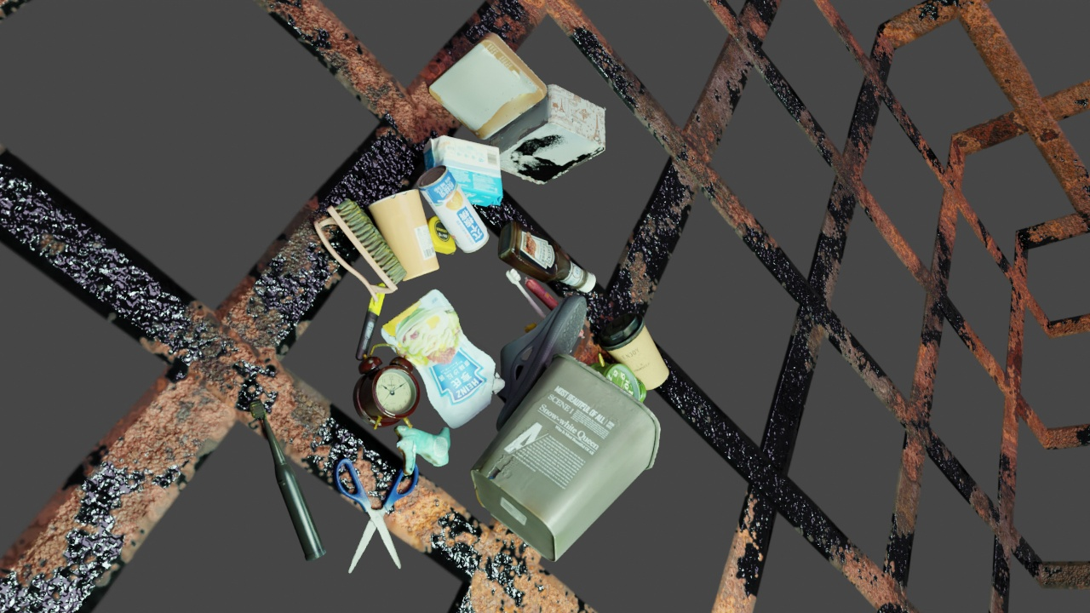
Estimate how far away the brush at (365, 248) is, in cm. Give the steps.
Opposite edges: (327, 207), (395, 291)
Actual size across the line of sight ≈ 15.2 cm
Size in pixels = sqrt((395 - 327)^2 + (291 - 207)^2) = 108 px
Focal length ≈ 780 px
Depth = focal length * actual size / size in pixels = 780 * 15.2 / 108 = 109.8 cm
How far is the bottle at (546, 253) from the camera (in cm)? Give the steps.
Opposite edges: (499, 236), (594, 288)
Actual size across the line of sight ≈ 18.8 cm
Size in pixels = sqrt((594 - 499)^2 + (288 - 236)^2) = 108 px
Depth = focal length * actual size / size in pixels = 780 * 18.8 / 108 = 135.8 cm
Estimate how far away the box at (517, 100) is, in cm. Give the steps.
Opposite edges: (470, 51), (579, 164)
Actual size across the line of sight ≈ 26.2 cm
Size in pixels = sqrt((579 - 470)^2 + (164 - 51)^2) = 157 px
Depth = focal length * actual size / size in pixels = 780 * 26.2 / 157 = 130.2 cm
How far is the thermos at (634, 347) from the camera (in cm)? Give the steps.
Opposite edges: (610, 322), (667, 379)
Actual size across the line of sight ≈ 14.4 cm
Size in pixels = sqrt((667 - 610)^2 + (379 - 322)^2) = 81 px
Depth = focal length * actual size / size in pixels = 780 * 14.4 / 81 = 138.7 cm
